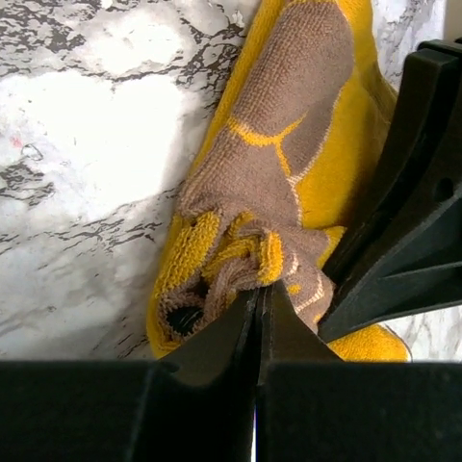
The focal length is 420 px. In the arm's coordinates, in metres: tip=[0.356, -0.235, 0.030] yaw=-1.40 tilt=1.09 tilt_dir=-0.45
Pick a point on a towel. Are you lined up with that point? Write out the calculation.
Towel: pixel (284, 164)
Going straight down, the gripper lands at: (223, 281)
Error right in the image: about 0.018 m
Error up in the image: about 0.046 m
Image right, in the arm's axes = (cos(yaw), sin(yaw)) = (cos(-1.40), sin(-1.40)) = (0.170, -0.985)
Image up, in the arm's axes = (-sin(yaw), cos(yaw)) = (0.985, 0.170)
Move = error right * image right + error up * image up = 0.018 * (0.170, -0.985) + 0.046 * (0.985, 0.170) = (0.048, -0.010) m
Goal = tip + move = (0.356, -0.235) + (0.048, -0.010) = (0.404, -0.245) m
Length of the move = sqrt(0.048^2 + (-0.010)^2) = 0.049 m
Lined up (within 0.02 m)? 0.049 >= 0.02, so no
